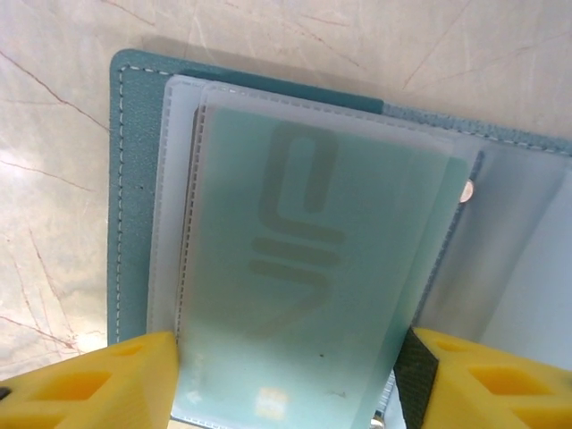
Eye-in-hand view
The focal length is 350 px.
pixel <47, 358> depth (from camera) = 0.11 m.
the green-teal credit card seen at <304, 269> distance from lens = 0.08 m.
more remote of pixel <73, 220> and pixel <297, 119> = Pixel <73, 220>.
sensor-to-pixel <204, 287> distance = 0.08 m.
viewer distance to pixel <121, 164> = 0.08 m.
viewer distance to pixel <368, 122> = 0.07 m.
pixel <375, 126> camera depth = 0.07 m.
